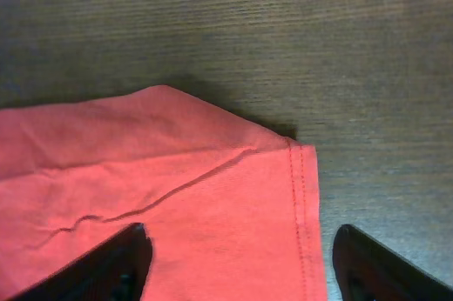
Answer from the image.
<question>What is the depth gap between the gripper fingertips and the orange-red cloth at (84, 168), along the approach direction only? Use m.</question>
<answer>About 0.082 m</answer>
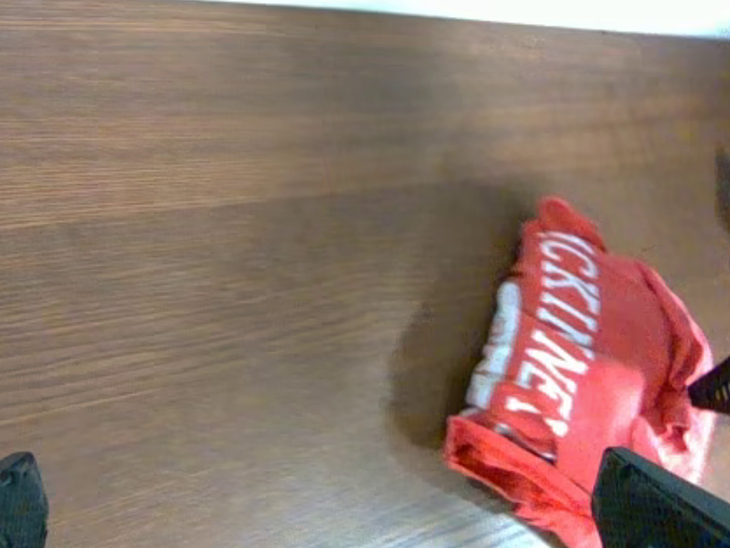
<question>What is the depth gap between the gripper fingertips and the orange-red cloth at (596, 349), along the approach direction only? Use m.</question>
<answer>About 0.279 m</answer>
